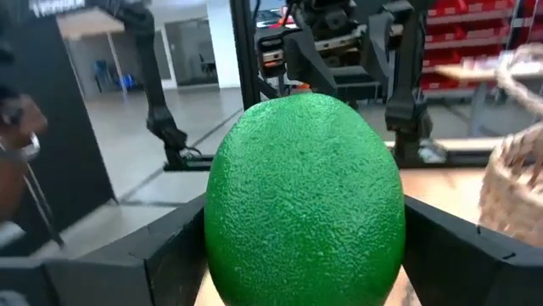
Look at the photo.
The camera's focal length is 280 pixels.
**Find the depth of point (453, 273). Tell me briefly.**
The camera depth at point (453, 273) is 2.7 inches.

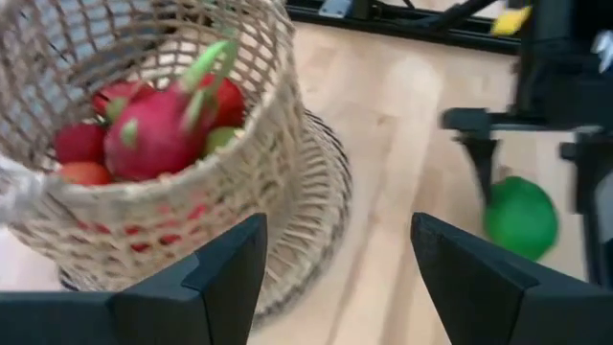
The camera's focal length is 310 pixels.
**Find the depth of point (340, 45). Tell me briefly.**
The camera depth at point (340, 45) is 22.6 inches.

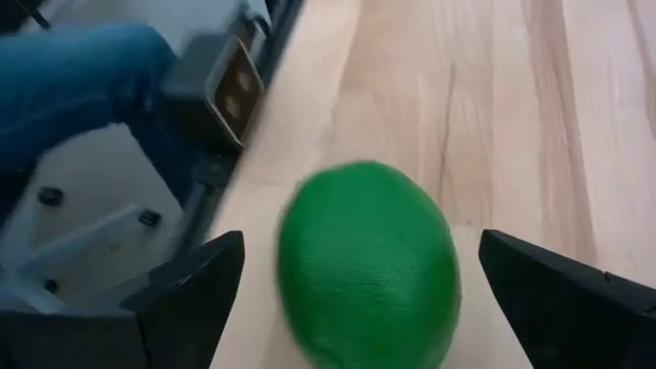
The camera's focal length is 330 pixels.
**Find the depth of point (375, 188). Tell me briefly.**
The camera depth at point (375, 188) is 4.4 inches.

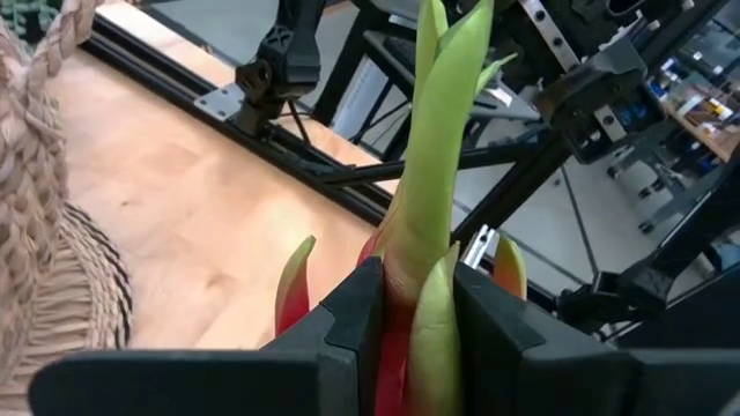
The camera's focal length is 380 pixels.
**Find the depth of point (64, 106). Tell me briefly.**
The camera depth at point (64, 106) is 17.6 inches.

